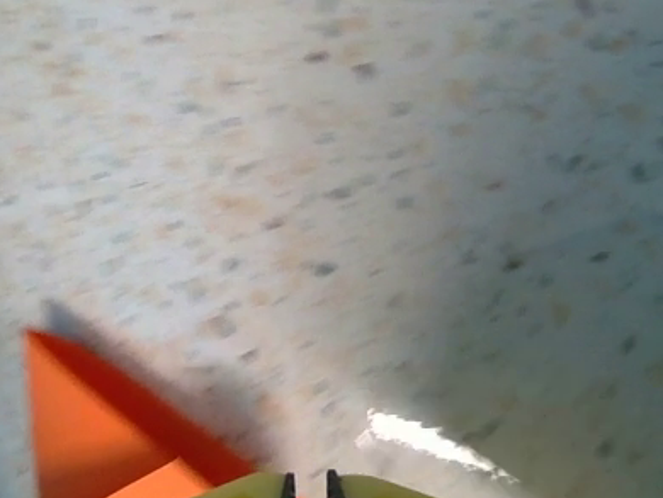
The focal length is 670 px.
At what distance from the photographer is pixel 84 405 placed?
149mm

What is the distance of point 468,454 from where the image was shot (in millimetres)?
98

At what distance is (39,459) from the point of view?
17.3cm

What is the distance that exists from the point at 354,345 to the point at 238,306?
0.025 metres

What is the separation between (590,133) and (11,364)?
16.7 cm

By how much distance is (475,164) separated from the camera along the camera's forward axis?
0.285 feet

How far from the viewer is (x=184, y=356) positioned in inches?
5.25

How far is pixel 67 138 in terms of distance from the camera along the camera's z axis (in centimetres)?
14.0

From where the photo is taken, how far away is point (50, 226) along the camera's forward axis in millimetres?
152

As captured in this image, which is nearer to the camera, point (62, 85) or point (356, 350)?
point (356, 350)

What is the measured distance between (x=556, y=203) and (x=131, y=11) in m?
0.082

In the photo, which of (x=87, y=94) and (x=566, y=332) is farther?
(x=87, y=94)

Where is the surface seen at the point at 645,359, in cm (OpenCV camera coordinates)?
(3.7, 1.3, 8.0)

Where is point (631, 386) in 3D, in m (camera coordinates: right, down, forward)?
(0.036, 0.017, 0.082)

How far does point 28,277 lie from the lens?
0.165 meters

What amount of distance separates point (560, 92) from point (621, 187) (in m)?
0.013

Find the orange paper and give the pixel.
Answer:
[87,432]

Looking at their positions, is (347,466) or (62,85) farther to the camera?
(62,85)
